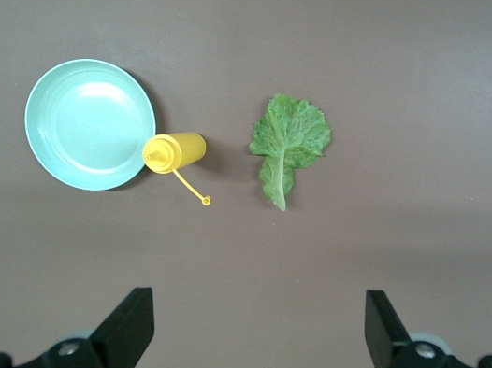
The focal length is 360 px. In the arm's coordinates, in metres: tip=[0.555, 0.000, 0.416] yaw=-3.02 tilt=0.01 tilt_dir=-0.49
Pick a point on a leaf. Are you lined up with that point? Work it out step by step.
Leaf: pixel (291, 134)
Where the gripper would land: (280, 178)
Offset right in the image ≈ 0.018 m
Offset up in the image ≈ 0.065 m
Image right, in the arm's axes = (cos(yaw), sin(yaw)) = (cos(-3.02), sin(-3.02)) = (-0.993, -0.121)
Image up, in the arm's axes = (-sin(yaw), cos(yaw)) = (0.121, -0.993)
Move = offset right × image right + offset up × image up = 0.018 × (-0.993, -0.121) + 0.065 × (0.121, -0.993) = (-0.010, -0.067) m
New position = tip + move = (0.555, 0.000) + (-0.010, -0.067) = (0.545, -0.067) m
Distance to move = √((-0.010)² + (-0.067)²) = 0.068 m
Lined up (within 0.02 m)? 0.068 ≥ 0.02, so no
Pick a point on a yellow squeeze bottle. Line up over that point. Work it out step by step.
Yellow squeeze bottle: pixel (166, 151)
Where the gripper would land: (280, 178)
Offset right in the image ≈ -0.129 m
Offset up in the image ≈ 0.051 m
Image right, in the arm's axes = (cos(yaw), sin(yaw)) = (cos(-3.02), sin(-3.02)) = (-0.993, -0.121)
Image up, in the arm's axes = (-sin(yaw), cos(yaw)) = (0.121, -0.993)
Move = offset right × image right + offset up × image up = -0.129 × (-0.993, -0.121) + 0.051 × (0.121, -0.993) = (0.134, -0.035) m
New position = tip + move = (0.555, 0.000) + (0.134, -0.035) = (0.689, -0.035) m
Distance to move = √(0.134² + (-0.035)²) = 0.138 m
Lined up already (within 0.02 m)? 0.138 ≥ 0.02, so no
